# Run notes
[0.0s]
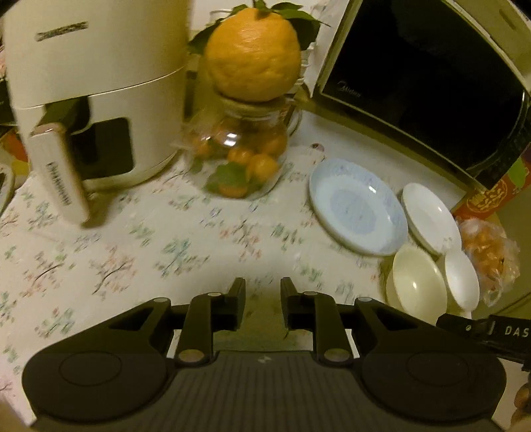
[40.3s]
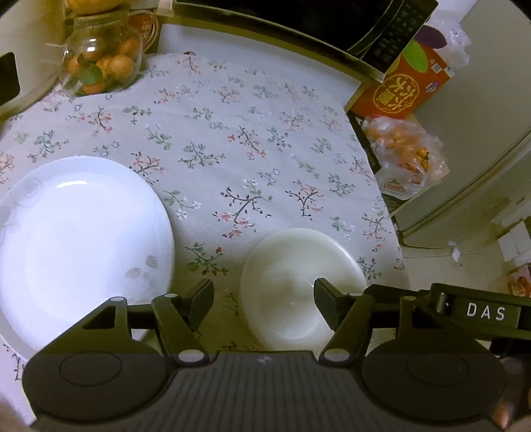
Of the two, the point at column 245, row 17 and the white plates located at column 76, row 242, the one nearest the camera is the white plates located at column 76, row 242.
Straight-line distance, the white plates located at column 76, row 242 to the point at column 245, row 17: 46.8 centimeters.
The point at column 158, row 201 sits 18.4 centimeters from the camera.
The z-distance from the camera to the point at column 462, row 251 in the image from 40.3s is 109.6 centimeters.
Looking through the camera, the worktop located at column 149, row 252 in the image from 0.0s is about 24.6 centimeters away.
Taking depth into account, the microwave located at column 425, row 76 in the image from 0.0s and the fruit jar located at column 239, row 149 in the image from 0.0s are 30.7 centimeters apart.
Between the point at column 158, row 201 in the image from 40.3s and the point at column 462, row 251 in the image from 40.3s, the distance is 156.8 centimeters.
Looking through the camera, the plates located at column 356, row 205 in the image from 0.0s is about 38.3 centimeters away.
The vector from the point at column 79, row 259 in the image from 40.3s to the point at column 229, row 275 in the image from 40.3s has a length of 13.8 centimeters.
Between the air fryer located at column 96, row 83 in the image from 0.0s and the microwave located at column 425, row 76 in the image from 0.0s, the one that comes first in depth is the air fryer.
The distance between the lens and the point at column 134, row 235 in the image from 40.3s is 18.3 centimeters.
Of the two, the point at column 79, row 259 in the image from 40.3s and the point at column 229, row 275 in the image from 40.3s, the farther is the point at column 229, row 275 in the image from 40.3s.
